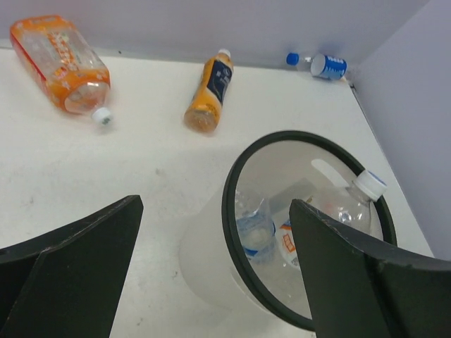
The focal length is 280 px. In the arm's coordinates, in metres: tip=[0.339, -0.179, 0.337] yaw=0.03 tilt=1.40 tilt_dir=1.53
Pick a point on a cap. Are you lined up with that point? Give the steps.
Cap: at (367, 182)
Where the gripper would land if lowered vertically: (138, 278)
Gap right in the image ≈ 0.186 m
Gap up in the image ≈ 0.074 m
Image right, in the arm's axes = (cos(yaw), sin(yaw)) = (cos(0.03), sin(0.03)) = (1.000, 0.030)
Image up, in the arm's axes = (-sin(yaw), cos(yaw)) = (-0.030, 1.000)
Move = gap right * image right + gap up * image up = 0.186 * (1.000, 0.030) + 0.074 * (-0.030, 1.000) = (0.184, 0.080) m
Goal = tip + move = (0.339, -0.179) + (0.184, 0.080) = (0.523, -0.099) m
Distance to move = sqrt(0.184^2 + 0.080^2) = 0.201 m
Lined up (within 0.02 m)? 0.201 >= 0.02, so no
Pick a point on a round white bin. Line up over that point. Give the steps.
Round white bin: at (290, 163)
Where the gripper would land if lowered vertically: (138, 278)
Gap right in the image ≈ 0.137 m
Gap up in the image ≈ 0.118 m
Image right, in the arm's axes = (cos(yaw), sin(yaw)) = (cos(0.03), sin(0.03)) = (1.000, 0.030)
Image up, in the arm's axes = (-sin(yaw), cos(yaw)) = (-0.030, 1.000)
Move = gap right * image right + gap up * image up = 0.137 * (1.000, 0.030) + 0.118 * (-0.030, 1.000) = (0.133, 0.122) m
Goal = tip + move = (0.339, -0.179) + (0.133, 0.122) = (0.472, -0.057) m
Distance to move = sqrt(0.133^2 + 0.122^2) = 0.180 m
Lined up already (within 0.02 m)? 0.180 >= 0.02, so no
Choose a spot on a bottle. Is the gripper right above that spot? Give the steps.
Bottle: at (55, 54)
Where the gripper would land if lowered vertically: (138, 278)
Gap right in the image ≈ -0.184 m
Gap up in the image ≈ 0.297 m
Image right, in the arm's axes = (cos(yaw), sin(yaw)) = (cos(0.03), sin(0.03)) = (1.000, 0.030)
Image up, in the arm's axes = (-sin(yaw), cos(yaw)) = (-0.030, 1.000)
Move = gap right * image right + gap up * image up = -0.184 * (1.000, 0.030) + 0.297 * (-0.030, 1.000) = (-0.193, 0.291) m
Goal = tip + move = (0.339, -0.179) + (-0.193, 0.291) = (0.146, 0.112) m
Distance to move = sqrt((-0.193)^2 + 0.291^2) = 0.349 m
Lined up (within 0.02 m)? 0.349 >= 0.02, so no
